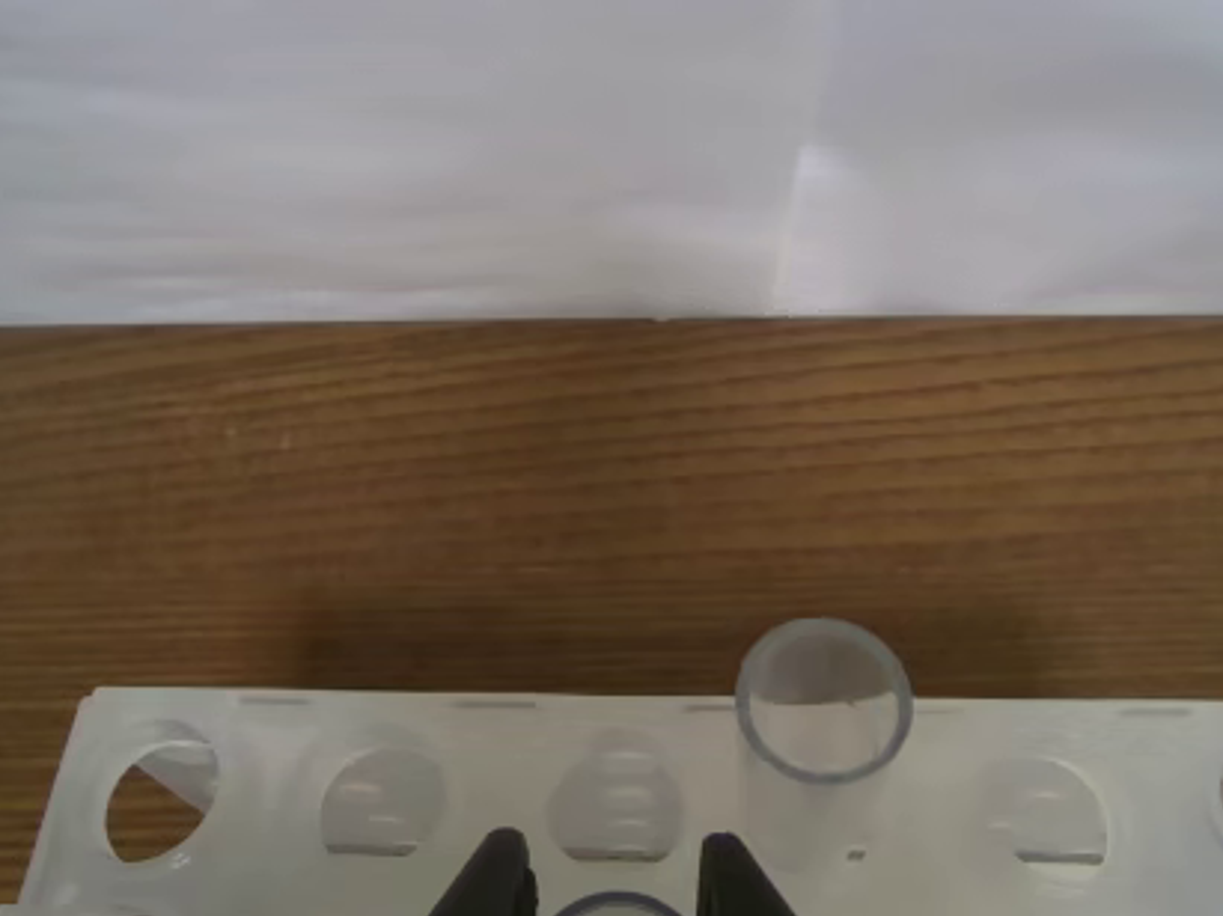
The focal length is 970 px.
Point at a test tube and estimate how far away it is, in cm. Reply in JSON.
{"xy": [825, 703], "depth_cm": 13.7}
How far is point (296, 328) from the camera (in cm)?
29.9
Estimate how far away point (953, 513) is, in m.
0.260
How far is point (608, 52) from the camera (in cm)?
22.1
